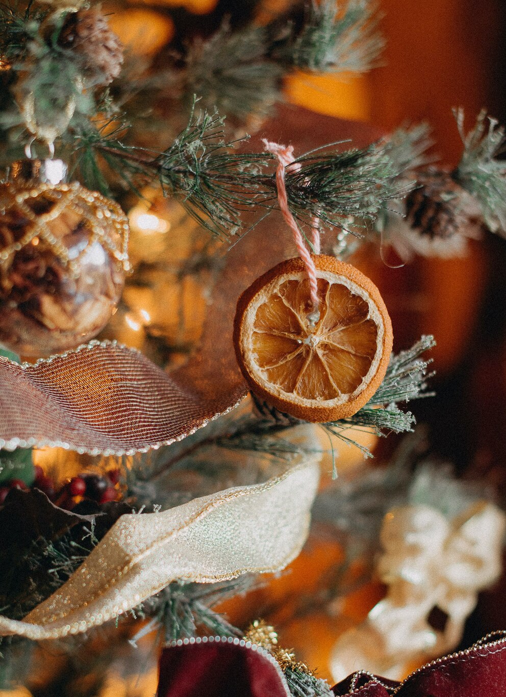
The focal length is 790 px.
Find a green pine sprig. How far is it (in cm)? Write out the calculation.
Pixel: (390, 397)
Edges: (334, 475), (435, 342)
Span in pixels = sqrt((435 - 334)**2 + (475 - 342)**2) = 167 px
Real span ~ 6.9 cm
Depth = focal length * real span / span in pixels = 790 * 6.9 / 167 = 32.6 cm
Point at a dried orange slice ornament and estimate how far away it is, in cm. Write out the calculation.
Pixel: (318, 348)
Edges: (273, 268), (354, 413)
Span in pixels = sqrt((354 - 273)**2 + (413 - 268)**2) = 166 px
Real span ~ 6.1 cm
Depth = focal length * real span / span in pixels = 790 * 6.1 / 166 = 29.0 cm
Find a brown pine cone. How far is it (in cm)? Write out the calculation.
Pixel: (440, 206)
Edges: (410, 192), (480, 222)
Span in pixels = sqrt((480 - 410)**2 + (222 - 192)**2) = 76 px
Real span ~ 3.5 cm
Depth = focal length * real span / span in pixels = 790 * 3.5 / 76 = 36.4 cm
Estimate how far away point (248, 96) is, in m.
0.376
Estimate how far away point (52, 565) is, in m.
0.320
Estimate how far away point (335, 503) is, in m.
0.505
